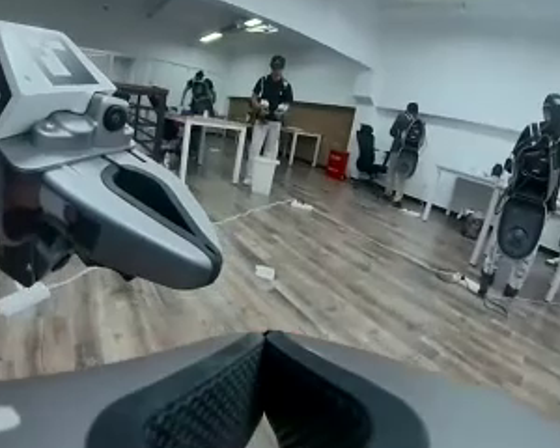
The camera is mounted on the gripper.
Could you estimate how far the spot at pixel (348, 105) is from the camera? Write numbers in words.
five hundred twenty-five centimetres
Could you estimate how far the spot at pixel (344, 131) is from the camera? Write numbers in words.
five hundred forty-three centimetres
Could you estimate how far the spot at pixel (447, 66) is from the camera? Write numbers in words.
three hundred seventy-two centimetres
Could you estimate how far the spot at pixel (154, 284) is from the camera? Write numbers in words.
one hundred thirty-five centimetres
